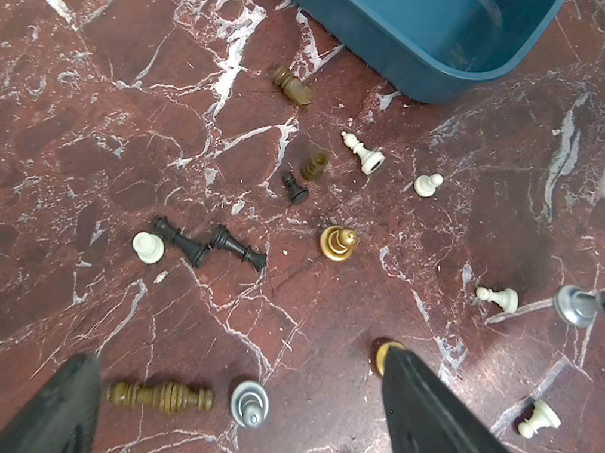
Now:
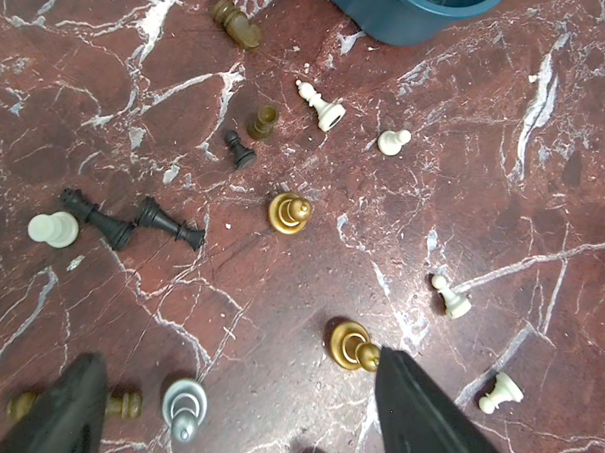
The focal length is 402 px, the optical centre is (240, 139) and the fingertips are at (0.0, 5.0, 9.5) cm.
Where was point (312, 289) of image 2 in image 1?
[358, 311]
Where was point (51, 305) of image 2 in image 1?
[141, 311]
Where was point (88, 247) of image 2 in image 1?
[171, 264]
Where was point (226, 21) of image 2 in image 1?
[283, 83]
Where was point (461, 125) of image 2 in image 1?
[490, 172]
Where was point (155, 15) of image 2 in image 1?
[226, 79]
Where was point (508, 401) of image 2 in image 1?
[546, 428]
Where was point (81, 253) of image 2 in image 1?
[165, 269]
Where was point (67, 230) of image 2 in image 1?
[156, 249]
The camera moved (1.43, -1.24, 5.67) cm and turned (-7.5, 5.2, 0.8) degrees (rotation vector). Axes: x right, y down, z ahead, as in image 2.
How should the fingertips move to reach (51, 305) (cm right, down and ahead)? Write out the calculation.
Same point in image 1: (141, 311)
Lens distortion: small
With the camera's turn undone = (141, 311) rotated by (7.5, -5.2, -0.8) degrees = (109, 257)
Shift in x = 109 - 51 = 58 px
Pixels from centre = 109 - 240 = -131 px
Depth = (focal length * move right - pixels from centre * move ahead) / shift = (402 * 1.43 - (-131) * 5.67) / 58 = (574.86 - (-742.77)) / 58 = 1317.63 / 58 = 22.7 cm
Right of the camera ~ -10.7 cm
Down from the camera ~ 8.8 cm
From the fingertips = (right, down, depth) - fingertips = (-10.7, 8.8, 22.7) - (0.0, 5.0, 9.5) = (-10.7, 3.8, 13.2) cm
Would closing now pinch that exact spot? no
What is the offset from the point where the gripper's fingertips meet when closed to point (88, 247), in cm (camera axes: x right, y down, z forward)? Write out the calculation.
Same point in image 1: (171, 264)
Lens distortion: small
With the camera's turn undone = (171, 264) rotated by (7.5, -5.2, -0.8) degrees = (137, 211)
Shift in x = 137 - 88 = 49 px
Pixels from centre = 137 - 240 = -103 px
Depth = (focal length * move right - pixels from centre * move ahead) / shift = (402 * 1.43 - (-103) * 5.67) / 49 = (574.86 - (-584.01)) / 49 = 1158.87 / 49 = 23.7 cm
Right of the camera ~ -9.0 cm
Down from the camera ~ 6.0 cm
From the fingertips = (right, down, depth) - fingertips = (-9.0, 6.0, 23.7) - (0.0, 5.0, 9.5) = (-9.0, 1.0, 14.2) cm
Would closing now pinch that exact spot? no
